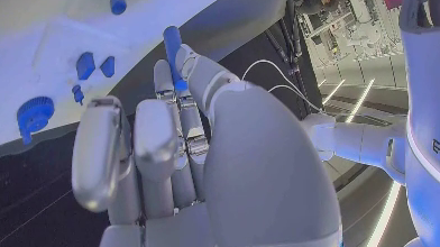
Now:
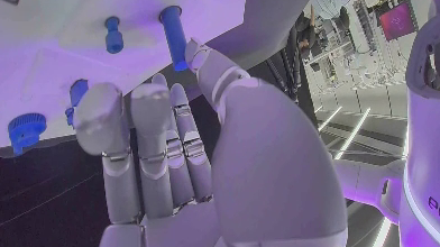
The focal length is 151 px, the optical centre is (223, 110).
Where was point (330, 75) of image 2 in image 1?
[332, 48]
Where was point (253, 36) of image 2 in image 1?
[248, 3]
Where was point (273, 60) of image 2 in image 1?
[271, 31]
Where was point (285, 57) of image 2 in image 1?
[284, 27]
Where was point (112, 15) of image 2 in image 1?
out of view
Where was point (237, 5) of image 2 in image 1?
out of view
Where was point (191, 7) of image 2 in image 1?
out of view
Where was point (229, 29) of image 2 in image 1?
out of view
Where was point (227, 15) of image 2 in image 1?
out of view
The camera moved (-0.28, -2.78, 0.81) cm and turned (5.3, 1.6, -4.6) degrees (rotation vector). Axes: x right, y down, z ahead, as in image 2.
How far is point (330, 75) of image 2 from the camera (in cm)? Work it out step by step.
Same point in image 1: (332, 48)
Lens distortion: too large to triangulate
Depth by eye ≈ 293.2 cm
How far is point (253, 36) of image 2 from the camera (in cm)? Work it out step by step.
Same point in image 1: (248, 3)
Lens distortion: too large to triangulate
Depth by eye ≈ 30.0 cm
